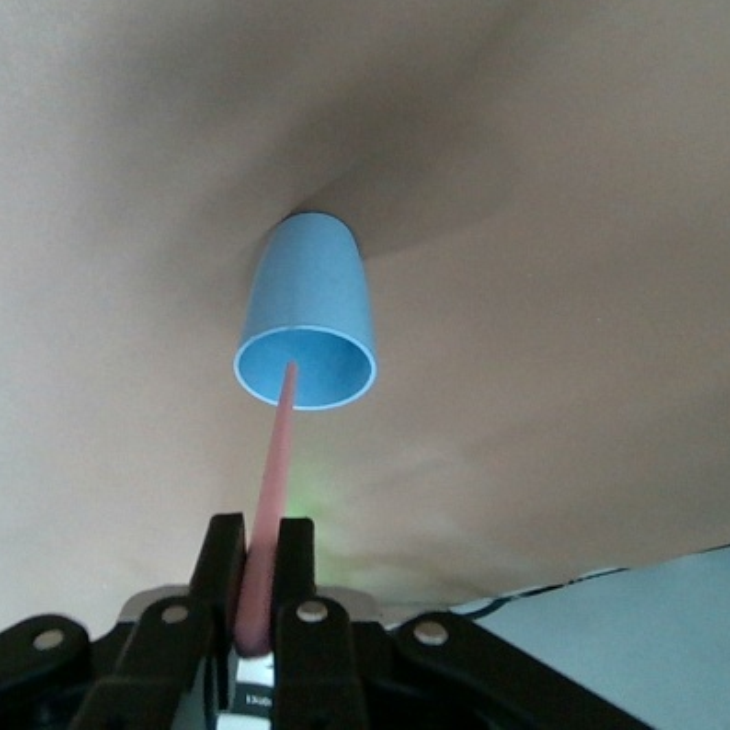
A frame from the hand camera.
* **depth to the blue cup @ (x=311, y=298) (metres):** 0.377
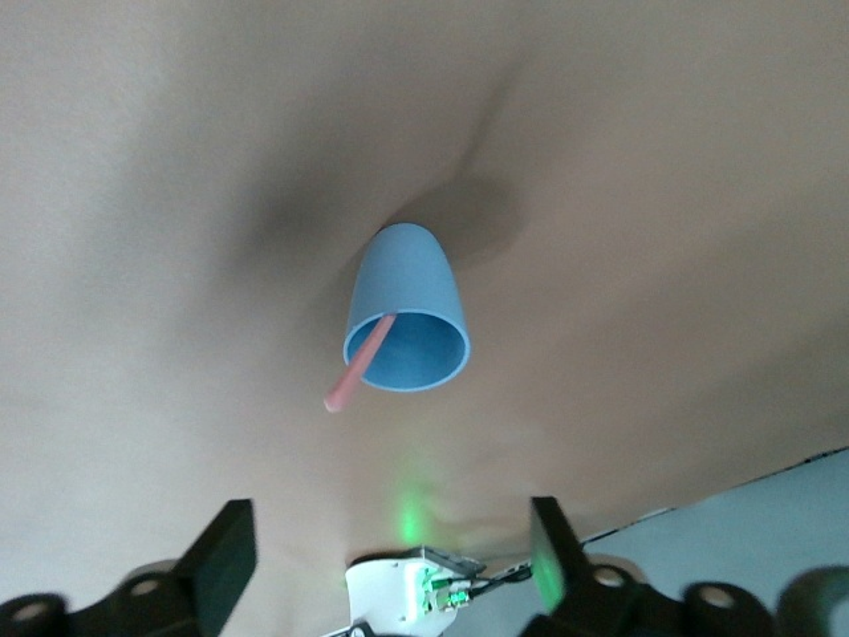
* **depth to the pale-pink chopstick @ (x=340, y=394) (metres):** 0.276
